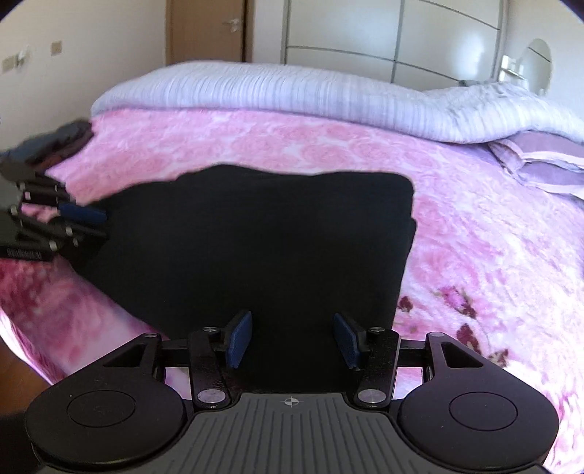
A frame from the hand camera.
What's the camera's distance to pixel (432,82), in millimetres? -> 1701
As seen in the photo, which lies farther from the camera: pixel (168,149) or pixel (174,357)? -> pixel (168,149)
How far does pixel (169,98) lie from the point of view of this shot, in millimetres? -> 641
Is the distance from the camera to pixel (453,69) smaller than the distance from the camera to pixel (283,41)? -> yes
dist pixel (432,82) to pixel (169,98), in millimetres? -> 2095
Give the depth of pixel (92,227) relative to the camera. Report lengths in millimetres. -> 209
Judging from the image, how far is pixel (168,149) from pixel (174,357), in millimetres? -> 472
